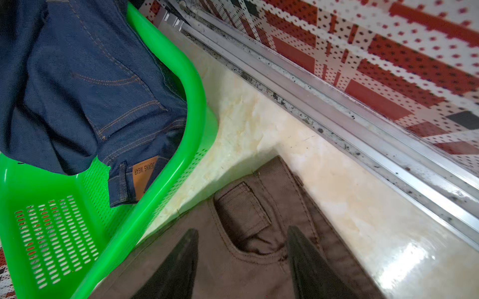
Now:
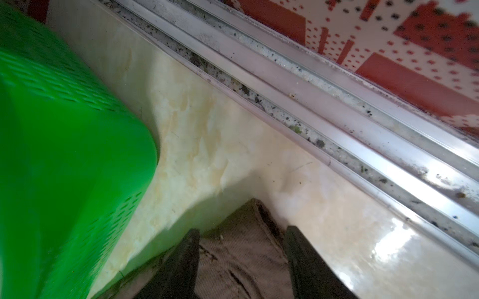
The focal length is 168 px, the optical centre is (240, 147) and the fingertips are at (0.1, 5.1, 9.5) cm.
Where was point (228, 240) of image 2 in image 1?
[263, 175]
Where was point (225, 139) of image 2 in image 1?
[262, 121]
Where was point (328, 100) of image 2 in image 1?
[327, 107]
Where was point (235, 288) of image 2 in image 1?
[262, 213]
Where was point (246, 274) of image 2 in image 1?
[270, 204]
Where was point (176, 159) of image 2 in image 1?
[228, 133]
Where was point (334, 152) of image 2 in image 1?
[329, 136]
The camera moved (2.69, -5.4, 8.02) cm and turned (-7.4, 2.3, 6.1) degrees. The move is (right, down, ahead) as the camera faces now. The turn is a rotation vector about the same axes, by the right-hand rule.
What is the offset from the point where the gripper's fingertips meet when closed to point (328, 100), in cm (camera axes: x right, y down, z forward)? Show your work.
In image 1: (327, 107)
Lens distortion: small, but non-square pixels can throw off triangulation
Estimated depth ≈ 13.8 cm
Right of the camera ≈ 7.2 cm
Down from the camera ≈ -3.6 cm
From the fingertips = (right, down, depth) - fingertips = (7.2, -3.6, 13.8) - (0.1, 5.1, 9.5) = (7.1, -8.7, 4.3) cm
Is that point where the fingertips would close? no
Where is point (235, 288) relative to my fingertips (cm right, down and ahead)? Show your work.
In image 1: (262, 213)
Lens distortion: small
Without the rotation = (262, 213) rotated by (7.4, -2.3, -6.1) degrees = (260, 187)
Parallax in y = 187 - 288 = -101 px
Pixels from centre = 187 - 147 = 40 px
Depth = (focal length * move down - pixels from centre * move ahead) / parallax = (168 * (-5.4) - 40 * 8.02) / (-101) = (-907.2 - 320.8) / (-101) = -1228 / (-101) = 12.2 cm
Right of the camera ≈ -0.4 cm
Down from the camera ≈ 9.6 cm
From the fingertips = (right, down, depth) - fingertips = (-0.4, 9.6, 12.2) - (0.1, 5.1, 9.5) = (-0.5, 4.5, 2.7) cm
Is that point where the fingertips would close? no
